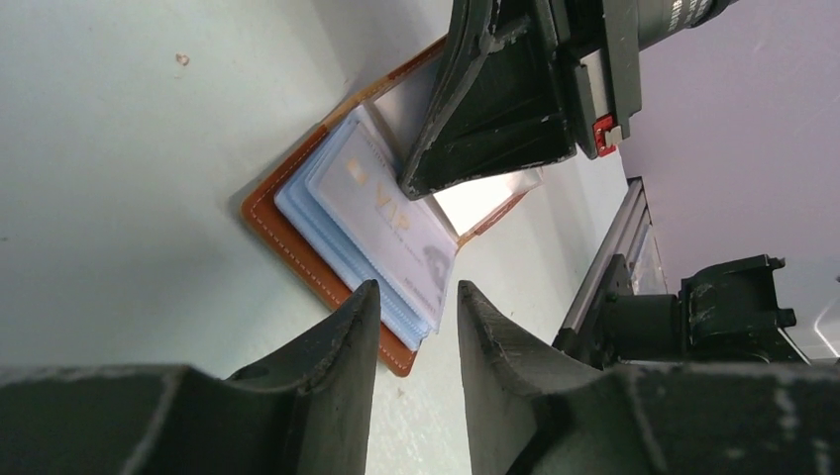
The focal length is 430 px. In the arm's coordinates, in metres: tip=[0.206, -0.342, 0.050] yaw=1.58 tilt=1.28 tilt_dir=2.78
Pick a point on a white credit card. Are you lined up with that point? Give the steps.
White credit card: pixel (394, 230)
Spot straight below the gripper: (334, 297)
Error right in the picture ≈ 0.023 m
Error up in the picture ≈ 0.031 m
Picture right, in the arm's axes = (cos(yaw), sin(yaw)) = (cos(1.58), sin(1.58)) = (-0.009, 1.000)
Picture up, in the arm's axes = (-sin(yaw), cos(yaw)) = (-1.000, -0.009)
Move = error right × picture right + error up × picture up = 0.023 × (-0.009, 1.000) + 0.031 × (-1.000, -0.009) = (-0.031, 0.023) m
Target = tip + move = (0.206, -0.342) + (-0.031, 0.023) = (0.175, -0.319) m
Distance to move = √((-0.031)² + 0.023²) = 0.039 m
Lined up (within 0.02 m)? 0.039 ≥ 0.02, so no
